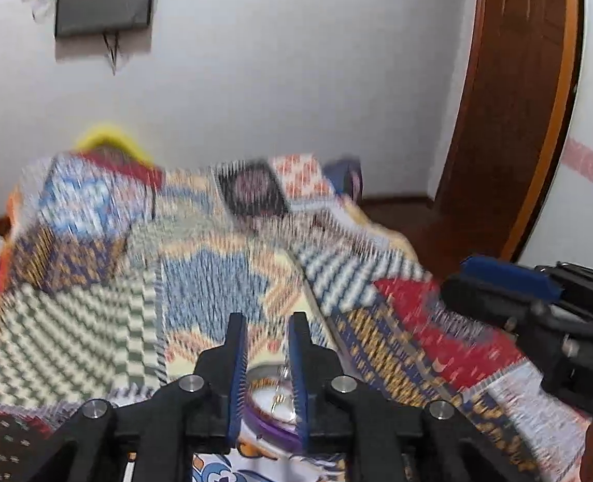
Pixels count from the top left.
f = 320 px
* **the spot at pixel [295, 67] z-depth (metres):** 1.33
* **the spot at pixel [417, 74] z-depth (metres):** 1.63
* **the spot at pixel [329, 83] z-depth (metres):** 1.45
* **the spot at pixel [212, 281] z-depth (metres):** 0.35
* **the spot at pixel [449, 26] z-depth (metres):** 1.52
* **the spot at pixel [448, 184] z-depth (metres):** 2.01
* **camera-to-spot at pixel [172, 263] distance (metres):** 0.36
